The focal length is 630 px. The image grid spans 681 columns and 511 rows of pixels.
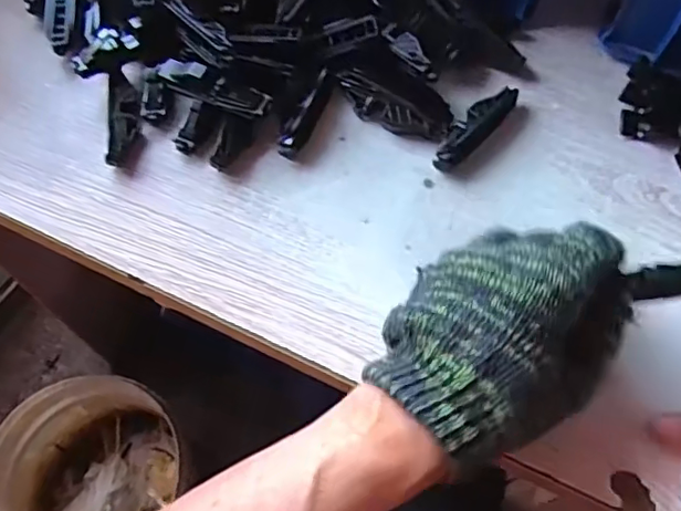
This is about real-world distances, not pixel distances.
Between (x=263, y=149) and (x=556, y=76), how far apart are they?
0.701 ft

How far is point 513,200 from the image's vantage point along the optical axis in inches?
15.81

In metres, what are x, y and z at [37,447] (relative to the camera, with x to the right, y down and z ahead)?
(-0.444, 0.280, 0.920)

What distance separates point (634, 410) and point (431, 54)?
0.26 metres

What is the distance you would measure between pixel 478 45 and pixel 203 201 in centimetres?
21.8

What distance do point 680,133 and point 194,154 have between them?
0.32 meters

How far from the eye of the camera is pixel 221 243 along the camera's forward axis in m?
0.39

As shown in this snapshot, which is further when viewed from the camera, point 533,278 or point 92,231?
point 92,231

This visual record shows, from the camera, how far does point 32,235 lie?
0.39m

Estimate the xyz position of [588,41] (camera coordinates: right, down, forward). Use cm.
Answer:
(17.9, -15.5, 45.5)

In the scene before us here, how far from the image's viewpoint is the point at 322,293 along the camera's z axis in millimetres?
375

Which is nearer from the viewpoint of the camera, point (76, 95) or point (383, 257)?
point (383, 257)

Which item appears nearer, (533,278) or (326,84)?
(533,278)

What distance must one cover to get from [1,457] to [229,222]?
0.67m

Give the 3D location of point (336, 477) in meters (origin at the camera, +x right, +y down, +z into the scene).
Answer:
(-0.002, 0.100, 0.285)

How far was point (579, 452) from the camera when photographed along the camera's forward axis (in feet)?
1.11

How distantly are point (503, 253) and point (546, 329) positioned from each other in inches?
1.74

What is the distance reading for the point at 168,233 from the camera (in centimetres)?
38.8

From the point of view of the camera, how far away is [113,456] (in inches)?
37.90

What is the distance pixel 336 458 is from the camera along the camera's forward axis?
28.8 cm

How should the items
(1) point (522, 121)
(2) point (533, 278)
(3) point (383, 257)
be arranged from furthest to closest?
(1) point (522, 121), (3) point (383, 257), (2) point (533, 278)

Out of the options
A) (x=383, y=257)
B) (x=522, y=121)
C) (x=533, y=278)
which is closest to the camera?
(x=533, y=278)

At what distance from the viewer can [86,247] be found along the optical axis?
1.268ft
